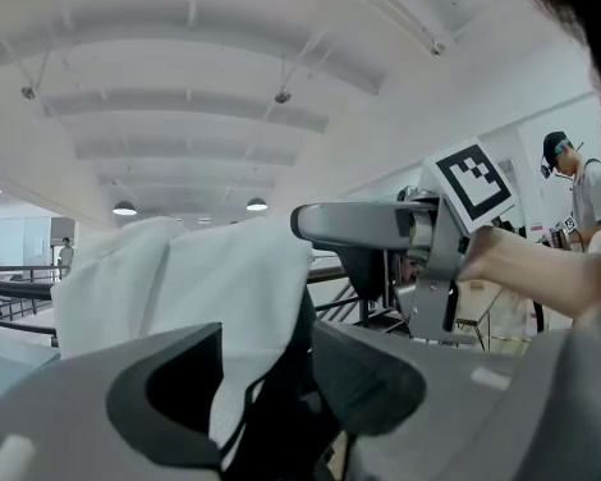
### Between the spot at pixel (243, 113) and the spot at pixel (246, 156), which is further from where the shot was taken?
The spot at pixel (246, 156) lies farther out.

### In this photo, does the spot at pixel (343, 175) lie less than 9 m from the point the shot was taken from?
yes

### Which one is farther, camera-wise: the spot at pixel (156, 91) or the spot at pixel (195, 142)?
The spot at pixel (195, 142), by depth.

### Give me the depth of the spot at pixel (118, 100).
Estimated at 1.83 m.

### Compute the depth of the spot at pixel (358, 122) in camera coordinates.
About 3.22 m.

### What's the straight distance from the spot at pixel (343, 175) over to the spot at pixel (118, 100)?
Close to 4.40 m.

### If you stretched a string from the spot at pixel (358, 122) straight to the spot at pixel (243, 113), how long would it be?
About 2.14 m.

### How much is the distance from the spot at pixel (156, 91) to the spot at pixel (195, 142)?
~1.61 m

